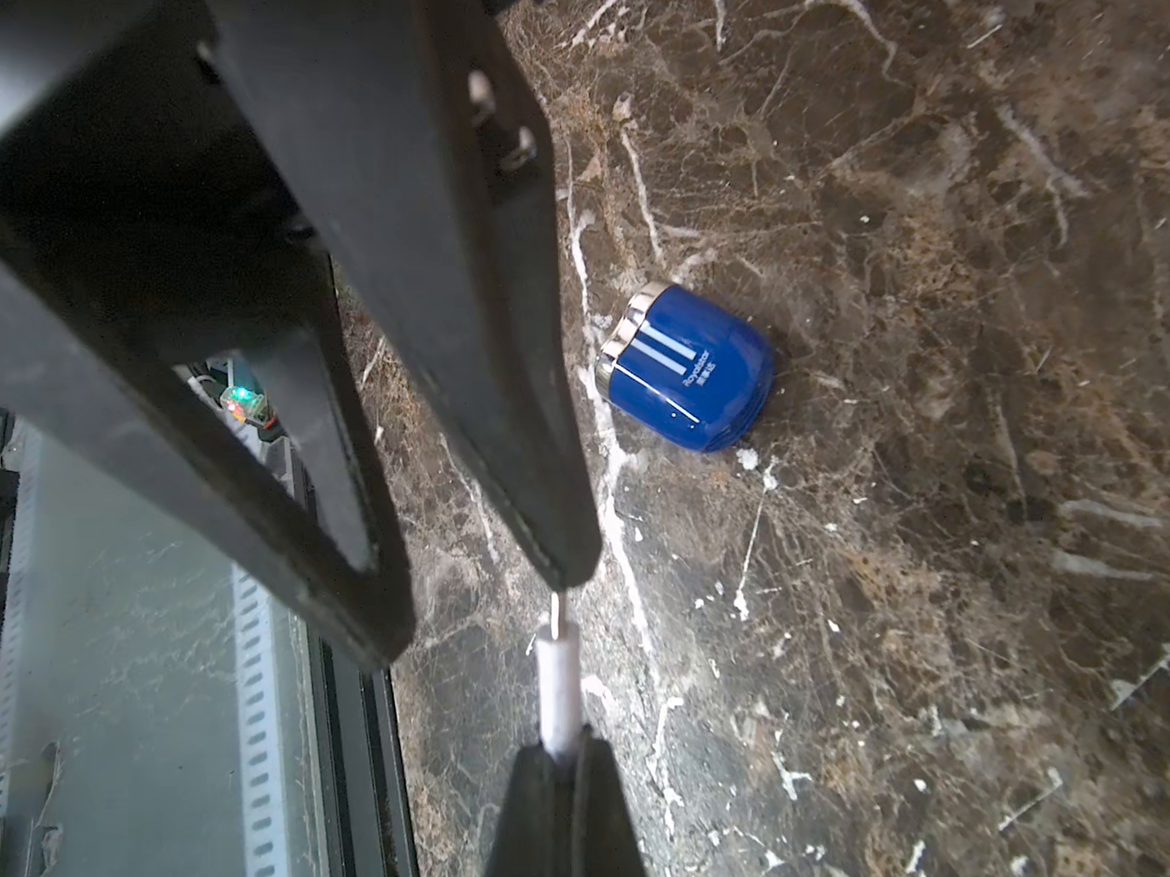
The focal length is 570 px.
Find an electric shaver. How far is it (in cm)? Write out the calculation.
Position in the image: (691, 370)
Opposite edges: (617, 327), (759, 413)
Size in the image = sqrt((759 - 617)**2 + (413 - 327)**2) = 166 px
Actual size ~ 6.8 cm
Depth = focal length * actual size / size in the image = 570 * 6.8 / 166 = 23.3 cm
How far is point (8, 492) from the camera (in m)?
0.646
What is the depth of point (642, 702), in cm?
24.2
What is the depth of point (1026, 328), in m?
0.203
